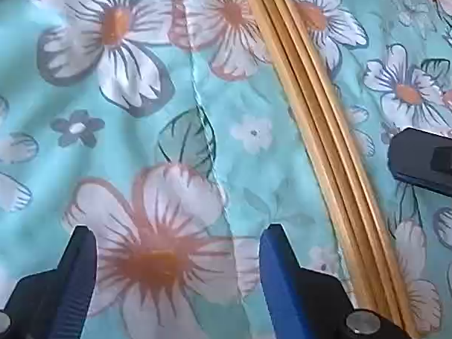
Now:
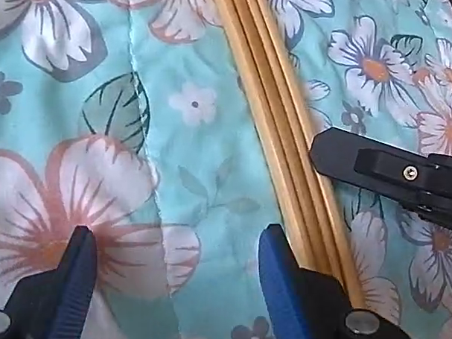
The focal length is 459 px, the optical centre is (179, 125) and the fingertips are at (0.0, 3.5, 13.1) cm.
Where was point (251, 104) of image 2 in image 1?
[301, 131]
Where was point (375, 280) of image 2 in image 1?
[418, 282]
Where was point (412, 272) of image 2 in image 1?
[450, 275]
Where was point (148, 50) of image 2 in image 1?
[210, 87]
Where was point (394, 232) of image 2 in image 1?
[432, 239]
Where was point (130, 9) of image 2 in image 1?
[191, 51]
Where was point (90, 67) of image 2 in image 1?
[161, 103]
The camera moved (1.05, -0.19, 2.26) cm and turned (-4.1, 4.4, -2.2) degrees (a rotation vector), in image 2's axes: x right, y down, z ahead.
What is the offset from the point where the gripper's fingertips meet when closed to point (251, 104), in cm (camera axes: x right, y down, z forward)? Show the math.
Match in image 1: (301, 131)
Lens distortion: too large to triangulate
Estimated depth ≈ 17.6 cm
Right of the camera = (x − centre x) × depth ÷ focal length = (251 − 179) × 17.6 ÷ 459 = 2.8 cm
Down from the camera = (y − centre y) × depth ÷ focal length = (104 − 125) × 17.6 ÷ 459 = -0.8 cm
Offset = (right, down, depth) − fingertips = (2.8, -0.8, 17.6) − (0.0, 3.5, 13.1) = (2.8, -4.3, 4.5) cm
Between the fingers? no
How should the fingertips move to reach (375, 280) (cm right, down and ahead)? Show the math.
Match in image 1: (418, 282)
Lens distortion: too large to triangulate
Estimated depth ≈ 17.1 cm
Right of the camera ≈ 8.2 cm
Down from the camera ≈ 6.5 cm
Offset = (right, down, depth) − fingertips = (8.2, 6.5, 17.1) − (0.0, 3.5, 13.1) = (8.2, 3.0, 4.0) cm
Between the fingers? no
